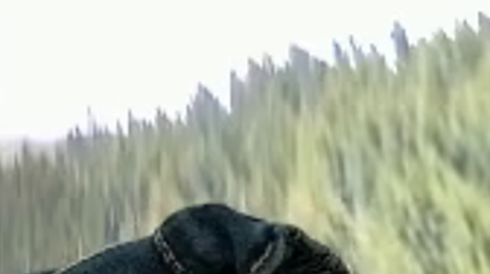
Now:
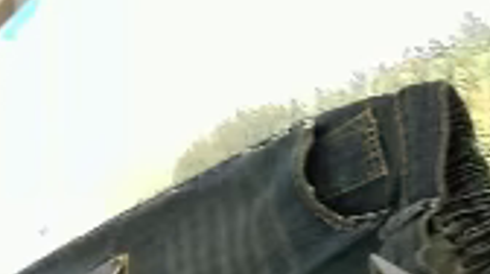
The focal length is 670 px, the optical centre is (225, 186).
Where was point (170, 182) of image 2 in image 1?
out of view
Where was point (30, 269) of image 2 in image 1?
out of view
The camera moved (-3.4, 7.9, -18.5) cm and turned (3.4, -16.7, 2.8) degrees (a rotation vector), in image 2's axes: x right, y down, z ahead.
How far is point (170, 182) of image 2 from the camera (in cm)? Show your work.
In image 1: out of view, so can't triangulate
Depth by eye ≈ 56.6 cm
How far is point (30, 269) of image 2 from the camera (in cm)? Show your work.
In image 1: out of view, so can't triangulate
Depth by eye ≈ 65.5 cm
